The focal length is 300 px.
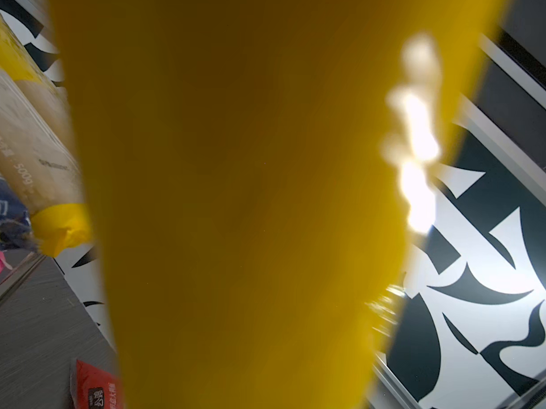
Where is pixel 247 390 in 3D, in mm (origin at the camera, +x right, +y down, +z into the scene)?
(-6, 41, 69)

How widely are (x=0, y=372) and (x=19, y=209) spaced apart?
469 millimetres

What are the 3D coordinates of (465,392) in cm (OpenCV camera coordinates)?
(40.5, 38.4, 71.3)

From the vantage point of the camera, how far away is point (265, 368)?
2.84 inches

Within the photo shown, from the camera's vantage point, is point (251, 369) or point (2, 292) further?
point (2, 292)

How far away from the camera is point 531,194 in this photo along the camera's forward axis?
29.51 inches

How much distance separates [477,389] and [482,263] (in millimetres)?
253

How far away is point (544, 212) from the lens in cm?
74.7

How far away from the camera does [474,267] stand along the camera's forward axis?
2.412 feet

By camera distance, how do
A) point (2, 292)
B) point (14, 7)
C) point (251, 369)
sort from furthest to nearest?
point (14, 7), point (2, 292), point (251, 369)

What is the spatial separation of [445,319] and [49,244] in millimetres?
795

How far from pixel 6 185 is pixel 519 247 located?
0.895m

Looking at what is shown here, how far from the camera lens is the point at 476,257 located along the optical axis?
73.7 cm

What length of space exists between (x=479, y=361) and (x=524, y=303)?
0.150 metres

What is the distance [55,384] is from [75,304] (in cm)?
20.3

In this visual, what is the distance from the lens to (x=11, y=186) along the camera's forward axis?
124mm

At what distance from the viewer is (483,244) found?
739 mm

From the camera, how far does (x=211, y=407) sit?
67mm

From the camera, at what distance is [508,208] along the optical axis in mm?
746

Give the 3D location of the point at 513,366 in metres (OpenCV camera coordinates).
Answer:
(0.498, 0.324, 0.719)

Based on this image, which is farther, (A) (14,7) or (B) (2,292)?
(A) (14,7)

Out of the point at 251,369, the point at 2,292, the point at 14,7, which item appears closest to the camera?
the point at 251,369
